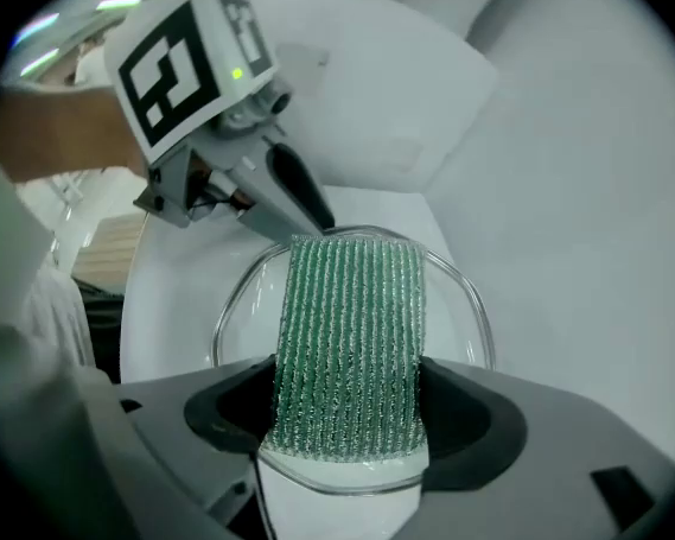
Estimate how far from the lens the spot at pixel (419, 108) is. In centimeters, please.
17.5 centimeters.

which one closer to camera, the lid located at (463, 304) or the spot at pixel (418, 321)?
The spot at pixel (418, 321).

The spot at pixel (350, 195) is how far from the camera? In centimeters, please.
25.0 centimeters.

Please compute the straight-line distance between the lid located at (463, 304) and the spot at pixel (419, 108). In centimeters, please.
26.9 centimeters.

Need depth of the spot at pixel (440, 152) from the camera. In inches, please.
9.2 inches.

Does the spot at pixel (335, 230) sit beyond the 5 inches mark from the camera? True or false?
True.

